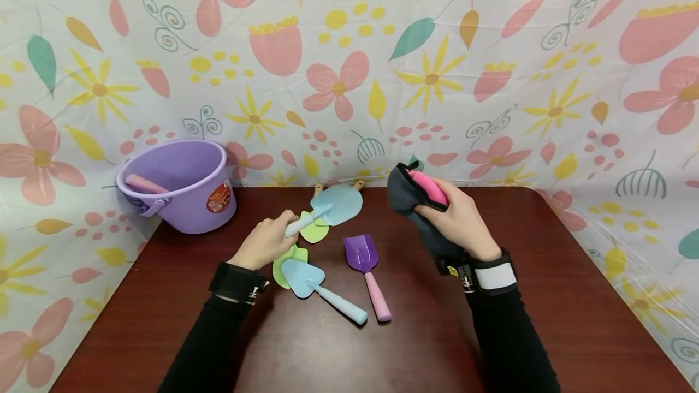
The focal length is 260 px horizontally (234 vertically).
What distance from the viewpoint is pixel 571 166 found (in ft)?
2.034

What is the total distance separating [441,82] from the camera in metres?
0.475

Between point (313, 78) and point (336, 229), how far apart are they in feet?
1.214

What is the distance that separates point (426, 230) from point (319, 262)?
0.261 meters

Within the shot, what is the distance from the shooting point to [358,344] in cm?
45.0

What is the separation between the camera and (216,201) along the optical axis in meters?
0.573

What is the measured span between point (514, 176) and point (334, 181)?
0.493 m

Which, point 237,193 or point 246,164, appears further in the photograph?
point 237,193

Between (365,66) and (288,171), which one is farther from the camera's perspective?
(288,171)

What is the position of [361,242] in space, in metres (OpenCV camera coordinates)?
(0.047, 0.114, 0.573)

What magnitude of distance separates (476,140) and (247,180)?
0.593 meters

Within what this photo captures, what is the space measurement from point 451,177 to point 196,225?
2.101 feet

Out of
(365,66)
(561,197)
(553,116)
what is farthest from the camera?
(561,197)

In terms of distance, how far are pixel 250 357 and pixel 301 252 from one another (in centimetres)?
22.1

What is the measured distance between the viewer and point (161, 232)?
63.1 cm

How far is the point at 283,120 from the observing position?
1.815 feet

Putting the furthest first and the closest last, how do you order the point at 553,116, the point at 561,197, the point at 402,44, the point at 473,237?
1. the point at 561,197
2. the point at 553,116
3. the point at 402,44
4. the point at 473,237

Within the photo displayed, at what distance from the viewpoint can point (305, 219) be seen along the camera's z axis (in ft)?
1.541

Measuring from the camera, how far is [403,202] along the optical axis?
1.409 ft

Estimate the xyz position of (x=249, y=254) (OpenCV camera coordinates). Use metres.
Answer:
(-0.146, 0.104, 0.415)

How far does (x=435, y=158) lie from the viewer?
0.633m

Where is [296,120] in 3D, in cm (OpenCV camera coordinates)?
(-9.4, -18.2, 55.7)

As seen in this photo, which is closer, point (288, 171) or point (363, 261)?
point (363, 261)
